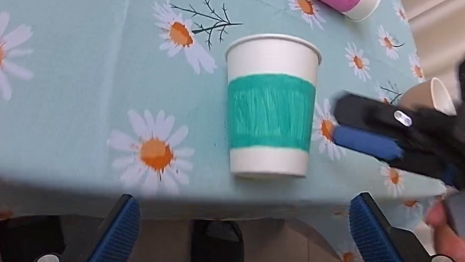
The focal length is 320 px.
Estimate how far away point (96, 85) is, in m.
0.20
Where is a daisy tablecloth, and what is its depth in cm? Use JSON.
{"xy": [38, 37], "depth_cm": 17.8}
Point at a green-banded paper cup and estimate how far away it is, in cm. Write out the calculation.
Position in the image: (271, 105)
Edges: (272, 176), (273, 34)
Size in pixels = √((273 - 272)² + (176 - 34)²) = 142 px
Actual size ≈ 9.4 cm
Depth = focal length × actual size / size in pixels = 320 × 9.4 / 142 = 21.2 cm
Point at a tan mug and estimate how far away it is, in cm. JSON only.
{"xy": [427, 94], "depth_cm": 37.6}
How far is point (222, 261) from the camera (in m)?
0.59
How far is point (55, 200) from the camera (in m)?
0.18
